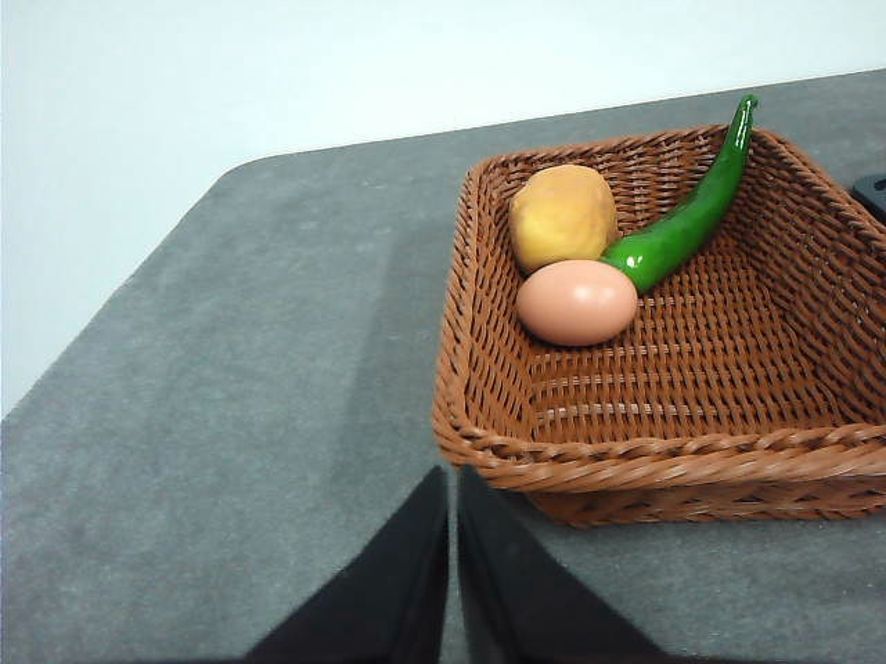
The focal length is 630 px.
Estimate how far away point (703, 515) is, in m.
0.231
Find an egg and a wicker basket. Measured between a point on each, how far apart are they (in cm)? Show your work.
Egg: at (573, 303), depth ≈ 30.3 cm
Wicker basket: at (737, 404), depth ≈ 27.8 cm
Offset across the image ≈ 8.1 cm
Depth offset = 30.3 − 27.8 = 2.5 cm
Straight-line distance = √(offset across the image² + depth offset²) = √(8.1² + 2.5²) = 8.5 cm
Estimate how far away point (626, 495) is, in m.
0.217
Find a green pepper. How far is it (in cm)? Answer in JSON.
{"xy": [647, 255], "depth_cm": 34.0}
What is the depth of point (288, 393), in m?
0.349
